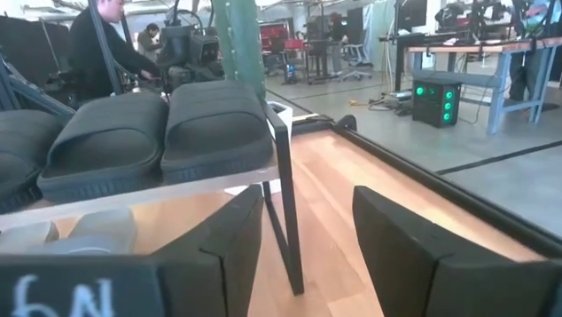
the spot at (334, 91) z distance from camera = 5.3 m
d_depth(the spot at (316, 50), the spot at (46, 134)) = 5.0 m
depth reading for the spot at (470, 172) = 2.5 m
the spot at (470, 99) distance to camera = 3.8 m
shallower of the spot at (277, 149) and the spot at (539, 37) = the spot at (277, 149)
